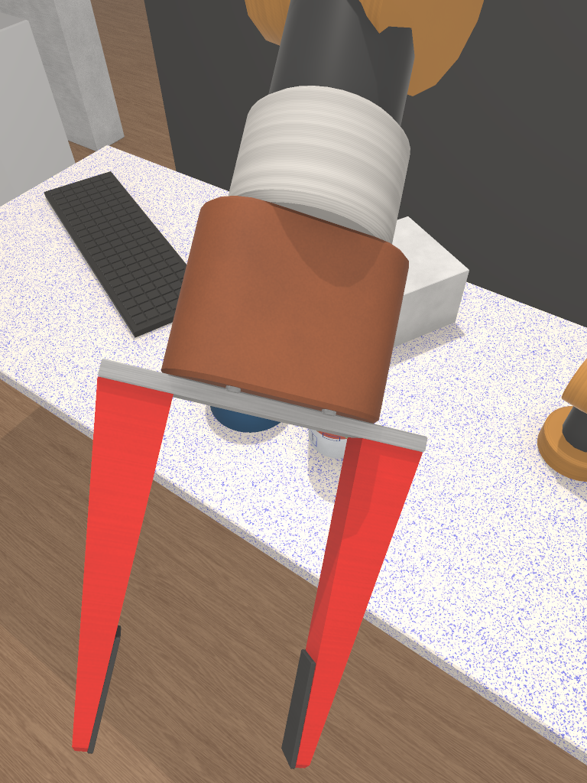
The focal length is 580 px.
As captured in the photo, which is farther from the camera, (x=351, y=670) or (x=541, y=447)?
(x=351, y=670)

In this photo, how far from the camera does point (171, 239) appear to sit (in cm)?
97.6

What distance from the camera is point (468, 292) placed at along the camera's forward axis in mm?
878

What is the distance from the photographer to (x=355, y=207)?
7.47 inches

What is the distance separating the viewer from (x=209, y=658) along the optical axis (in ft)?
3.668

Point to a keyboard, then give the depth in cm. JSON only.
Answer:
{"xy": [121, 250], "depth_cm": 93.2}

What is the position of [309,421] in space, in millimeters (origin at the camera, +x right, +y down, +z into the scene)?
(6, 11, 204)

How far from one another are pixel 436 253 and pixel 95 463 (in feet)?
2.252

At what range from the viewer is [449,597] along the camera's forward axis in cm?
58.4

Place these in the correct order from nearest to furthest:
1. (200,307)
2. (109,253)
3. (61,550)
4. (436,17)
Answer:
(200,307) < (436,17) < (109,253) < (61,550)

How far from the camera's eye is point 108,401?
18.8 cm

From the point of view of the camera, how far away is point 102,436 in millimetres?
187

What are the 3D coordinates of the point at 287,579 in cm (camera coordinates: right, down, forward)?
(-1.2, 39.6, 121.6)

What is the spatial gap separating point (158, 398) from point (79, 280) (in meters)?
0.799

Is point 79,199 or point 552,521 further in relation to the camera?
point 79,199

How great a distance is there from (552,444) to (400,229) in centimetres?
36.4

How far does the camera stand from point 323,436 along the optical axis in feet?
2.160

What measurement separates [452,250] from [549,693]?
78.9 cm
